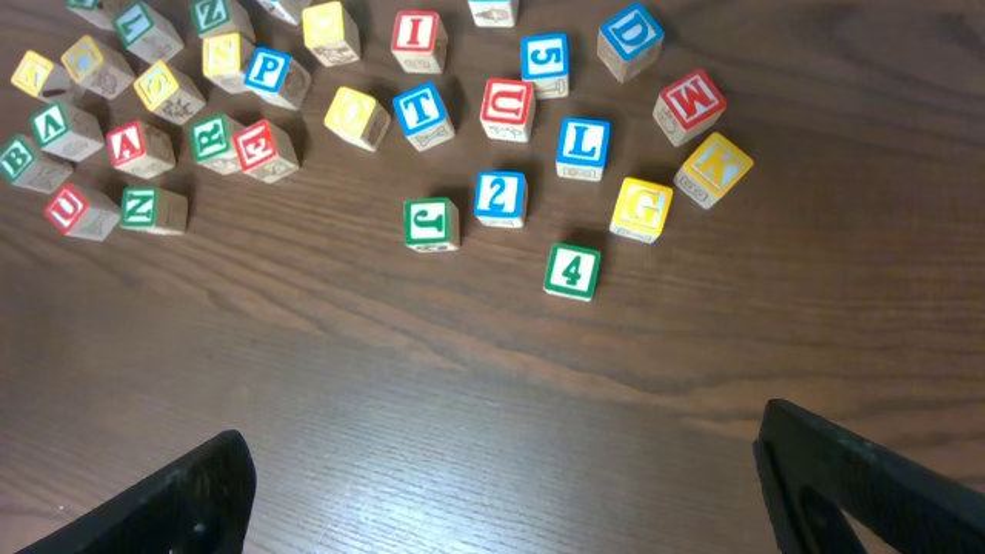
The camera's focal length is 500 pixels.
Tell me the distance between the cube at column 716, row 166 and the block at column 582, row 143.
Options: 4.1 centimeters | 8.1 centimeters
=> 8.1 centimeters
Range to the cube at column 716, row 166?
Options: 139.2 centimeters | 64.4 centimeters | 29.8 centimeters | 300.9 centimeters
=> 29.8 centimeters
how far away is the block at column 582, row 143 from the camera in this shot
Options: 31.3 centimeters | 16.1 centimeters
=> 31.3 centimeters
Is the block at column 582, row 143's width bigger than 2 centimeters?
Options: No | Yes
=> Yes
